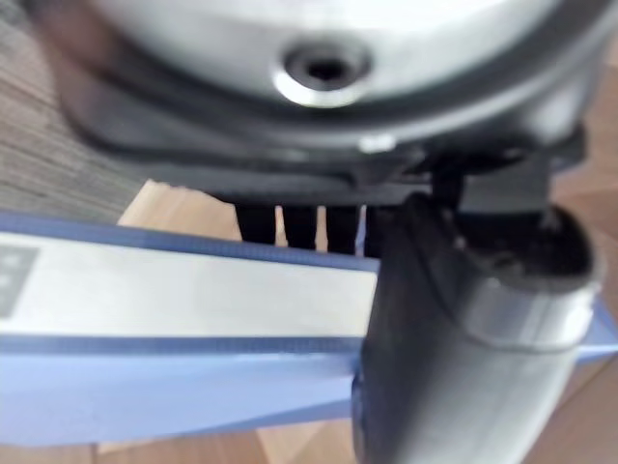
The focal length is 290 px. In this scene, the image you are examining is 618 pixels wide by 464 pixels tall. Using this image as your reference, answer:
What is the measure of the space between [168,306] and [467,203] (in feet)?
0.204

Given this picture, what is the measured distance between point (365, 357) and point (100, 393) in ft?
0.233

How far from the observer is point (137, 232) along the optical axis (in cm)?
7.0

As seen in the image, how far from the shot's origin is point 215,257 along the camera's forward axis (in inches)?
2.86

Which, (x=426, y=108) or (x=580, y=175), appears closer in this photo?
(x=426, y=108)

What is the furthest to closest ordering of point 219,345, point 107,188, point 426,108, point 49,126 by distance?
point 107,188
point 49,126
point 219,345
point 426,108

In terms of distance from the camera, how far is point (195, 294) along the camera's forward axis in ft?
0.217

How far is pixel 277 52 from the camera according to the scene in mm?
41

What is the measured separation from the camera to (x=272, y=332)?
0.225 ft

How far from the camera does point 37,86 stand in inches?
19.49

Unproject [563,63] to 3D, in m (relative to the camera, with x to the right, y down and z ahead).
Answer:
(0.034, -0.027, 0.040)

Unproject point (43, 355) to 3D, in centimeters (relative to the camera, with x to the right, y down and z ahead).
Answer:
(-5.1, 1.9, 5.2)

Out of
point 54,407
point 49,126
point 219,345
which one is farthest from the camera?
point 49,126

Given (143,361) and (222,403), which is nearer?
(143,361)

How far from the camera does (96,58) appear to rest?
0.136 feet

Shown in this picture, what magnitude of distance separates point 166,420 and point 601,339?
17.9 centimetres

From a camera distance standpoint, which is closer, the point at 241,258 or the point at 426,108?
the point at 426,108

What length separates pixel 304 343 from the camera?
6.9cm

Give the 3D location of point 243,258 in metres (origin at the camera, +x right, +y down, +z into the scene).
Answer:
(-0.021, 0.002, 0.075)

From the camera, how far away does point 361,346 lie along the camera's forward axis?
72 mm

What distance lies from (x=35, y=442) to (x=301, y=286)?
0.529ft

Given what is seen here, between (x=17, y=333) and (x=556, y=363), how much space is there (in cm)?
9.0

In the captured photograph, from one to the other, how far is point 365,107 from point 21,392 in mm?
101
